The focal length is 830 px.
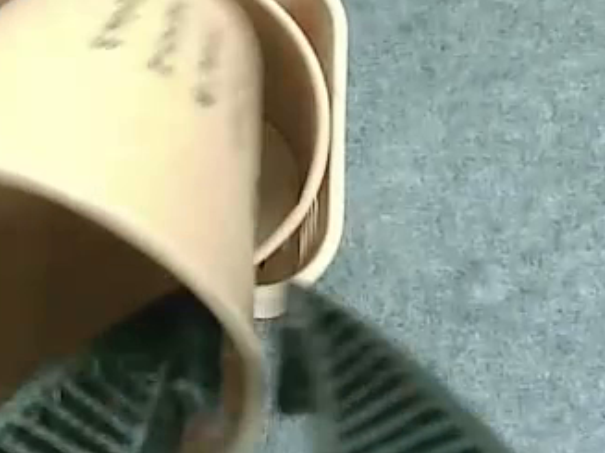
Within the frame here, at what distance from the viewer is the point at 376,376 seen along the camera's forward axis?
0.354 feet

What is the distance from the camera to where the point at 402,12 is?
35.0 cm

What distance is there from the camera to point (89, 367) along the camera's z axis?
105 millimetres

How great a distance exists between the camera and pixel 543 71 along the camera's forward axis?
348 millimetres

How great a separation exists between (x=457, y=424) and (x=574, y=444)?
0.808 feet

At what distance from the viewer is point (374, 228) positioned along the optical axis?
0.334 metres

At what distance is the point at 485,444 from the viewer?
0.096 m

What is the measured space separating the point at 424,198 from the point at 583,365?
8.6cm

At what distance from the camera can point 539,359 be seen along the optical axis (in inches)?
12.91

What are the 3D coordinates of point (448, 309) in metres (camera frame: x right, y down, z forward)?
(0.057, 0.032, 0.330)

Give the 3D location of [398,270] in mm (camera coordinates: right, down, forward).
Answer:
(38, 17, 332)

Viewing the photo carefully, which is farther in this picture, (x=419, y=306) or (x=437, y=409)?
(x=419, y=306)

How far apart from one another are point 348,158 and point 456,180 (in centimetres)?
4.4

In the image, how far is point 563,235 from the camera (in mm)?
336

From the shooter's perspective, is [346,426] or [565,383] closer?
[346,426]

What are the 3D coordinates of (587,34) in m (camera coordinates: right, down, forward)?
(0.120, -0.081, 0.351)

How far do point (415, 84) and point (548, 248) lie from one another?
0.085 m

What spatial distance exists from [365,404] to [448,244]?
0.778 feet

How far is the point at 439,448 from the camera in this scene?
9.6 cm

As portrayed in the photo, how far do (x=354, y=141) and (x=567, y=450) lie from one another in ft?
0.462

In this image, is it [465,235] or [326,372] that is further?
[465,235]
